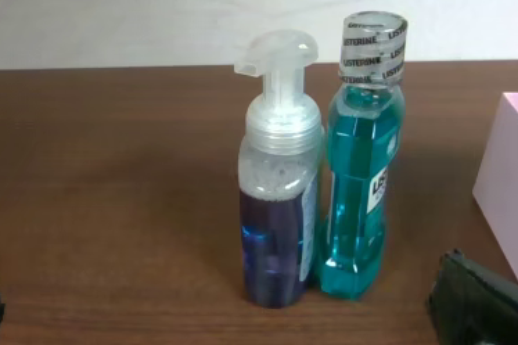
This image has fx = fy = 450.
forward reach from the jaw tips to the pump bottle at pixel (279,204)	127 mm
the mouthwash bottle at pixel (363,176) side relative to gripper (left/right)	Right
the mouthwash bottle at pixel (363,176) forward distance from tips along the approach axis	133 mm
